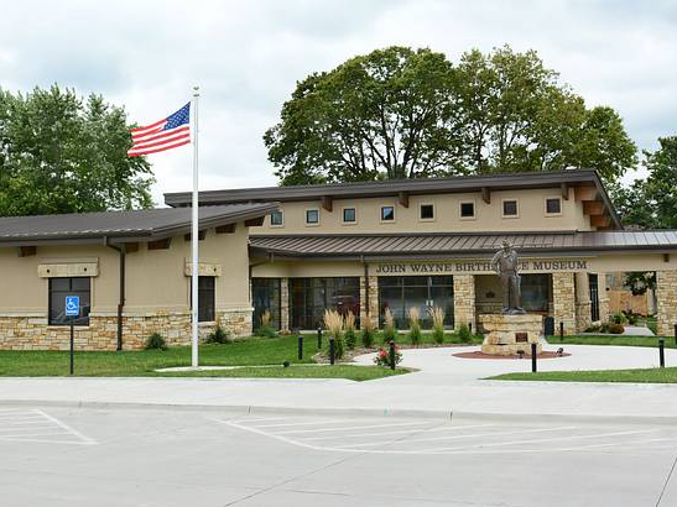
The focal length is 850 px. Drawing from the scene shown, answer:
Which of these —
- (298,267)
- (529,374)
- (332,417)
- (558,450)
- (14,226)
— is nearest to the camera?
(558,450)

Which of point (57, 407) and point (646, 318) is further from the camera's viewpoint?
point (646, 318)

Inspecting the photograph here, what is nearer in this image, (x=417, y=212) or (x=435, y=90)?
(x=417, y=212)

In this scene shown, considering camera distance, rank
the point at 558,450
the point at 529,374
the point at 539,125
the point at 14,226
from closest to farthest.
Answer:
the point at 558,450, the point at 529,374, the point at 14,226, the point at 539,125

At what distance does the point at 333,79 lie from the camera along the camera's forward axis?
54.6 m

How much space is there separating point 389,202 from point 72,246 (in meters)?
16.8

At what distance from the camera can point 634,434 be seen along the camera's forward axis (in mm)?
11023

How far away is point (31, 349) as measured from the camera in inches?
1093

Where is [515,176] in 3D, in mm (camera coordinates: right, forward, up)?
(7828, 37358, 3421)

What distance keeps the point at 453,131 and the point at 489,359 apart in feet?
117

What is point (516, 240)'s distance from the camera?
35.6 metres

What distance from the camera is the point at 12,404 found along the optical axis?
50.7 ft

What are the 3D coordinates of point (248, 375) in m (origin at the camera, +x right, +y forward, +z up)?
(-1.91, 17.91, -2.58)

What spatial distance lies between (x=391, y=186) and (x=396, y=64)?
18.4 m

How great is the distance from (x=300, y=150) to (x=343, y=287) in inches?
910

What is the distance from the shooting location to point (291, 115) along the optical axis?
193 feet

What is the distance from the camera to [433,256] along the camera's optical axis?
34.4 meters

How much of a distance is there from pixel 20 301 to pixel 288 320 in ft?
39.6

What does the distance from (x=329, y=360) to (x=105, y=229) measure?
376 inches

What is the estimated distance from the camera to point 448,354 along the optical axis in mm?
24384

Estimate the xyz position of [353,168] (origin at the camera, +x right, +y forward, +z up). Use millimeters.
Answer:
(1016, 57717, 5790)

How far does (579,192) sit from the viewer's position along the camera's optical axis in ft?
125

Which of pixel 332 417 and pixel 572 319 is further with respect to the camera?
pixel 572 319
